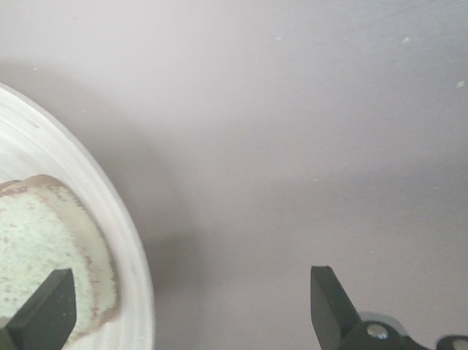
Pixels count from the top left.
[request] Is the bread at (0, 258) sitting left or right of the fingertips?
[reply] left
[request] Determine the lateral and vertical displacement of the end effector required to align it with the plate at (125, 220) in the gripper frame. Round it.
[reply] 4 centimetres left and 0 centimetres up
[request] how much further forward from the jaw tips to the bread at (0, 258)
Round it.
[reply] 7 centimetres
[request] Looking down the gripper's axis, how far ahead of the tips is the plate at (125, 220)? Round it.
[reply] 6 centimetres
